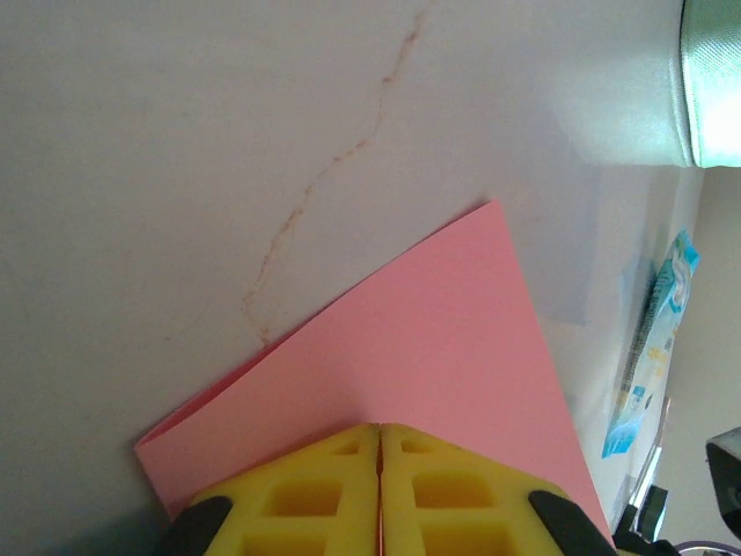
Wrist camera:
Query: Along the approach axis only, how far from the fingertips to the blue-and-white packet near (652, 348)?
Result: 7.9in
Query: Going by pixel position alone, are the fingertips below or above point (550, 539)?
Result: Above
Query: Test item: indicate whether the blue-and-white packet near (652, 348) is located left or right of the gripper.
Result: Right
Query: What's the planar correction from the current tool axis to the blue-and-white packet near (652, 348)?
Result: 7.8in to the right, 4.5in down
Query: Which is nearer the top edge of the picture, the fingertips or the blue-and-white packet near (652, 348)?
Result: The blue-and-white packet near (652, 348)
